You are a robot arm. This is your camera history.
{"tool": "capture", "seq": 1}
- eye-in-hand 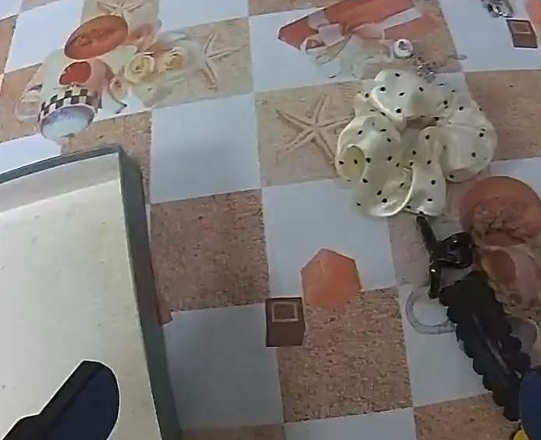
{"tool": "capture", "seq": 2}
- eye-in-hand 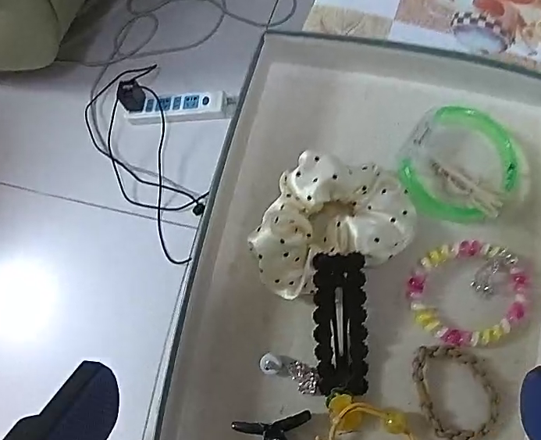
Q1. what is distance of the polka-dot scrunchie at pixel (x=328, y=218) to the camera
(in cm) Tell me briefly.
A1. It's about 27.4 cm away.

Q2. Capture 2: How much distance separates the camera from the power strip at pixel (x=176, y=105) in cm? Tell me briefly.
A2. Somewhere near 100.4 cm.

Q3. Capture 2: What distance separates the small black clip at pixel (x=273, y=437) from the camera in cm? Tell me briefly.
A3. 24.3 cm, roughly.

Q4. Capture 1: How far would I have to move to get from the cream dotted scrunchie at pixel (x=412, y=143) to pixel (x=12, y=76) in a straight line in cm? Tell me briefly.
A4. approx 29.9 cm

